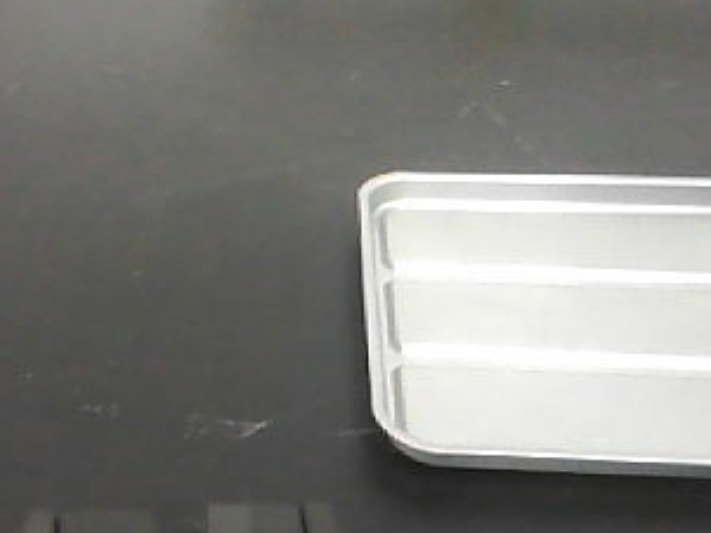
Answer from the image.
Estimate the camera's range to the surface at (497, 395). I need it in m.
approximately 0.340 m
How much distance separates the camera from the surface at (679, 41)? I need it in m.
approximately 0.555 m
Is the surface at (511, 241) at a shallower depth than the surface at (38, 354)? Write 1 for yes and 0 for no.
0
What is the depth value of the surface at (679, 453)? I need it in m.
approximately 0.325 m
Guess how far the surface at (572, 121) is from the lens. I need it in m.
approximately 0.487 m
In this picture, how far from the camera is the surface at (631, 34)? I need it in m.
approximately 0.561 m
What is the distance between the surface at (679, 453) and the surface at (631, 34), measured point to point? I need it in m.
approximately 0.285 m
